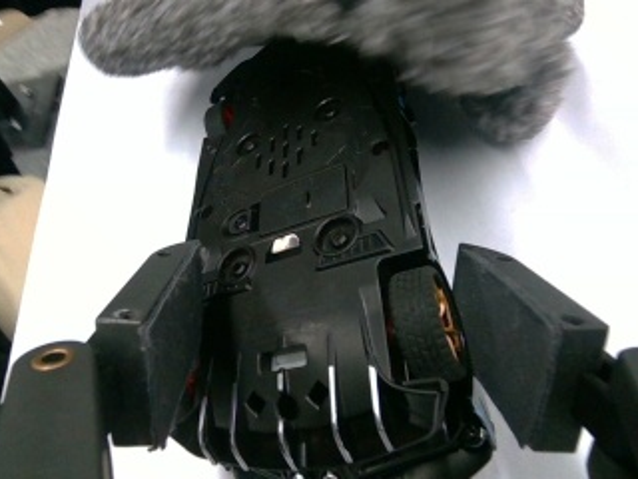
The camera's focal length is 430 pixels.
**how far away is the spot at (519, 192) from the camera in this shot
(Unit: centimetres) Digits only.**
15.6

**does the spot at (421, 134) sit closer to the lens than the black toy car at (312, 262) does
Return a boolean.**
false

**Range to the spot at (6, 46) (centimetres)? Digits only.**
134.4

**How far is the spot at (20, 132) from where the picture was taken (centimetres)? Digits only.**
111.7

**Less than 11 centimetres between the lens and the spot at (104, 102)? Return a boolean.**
false

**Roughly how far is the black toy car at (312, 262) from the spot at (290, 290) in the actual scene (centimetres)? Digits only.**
0.7

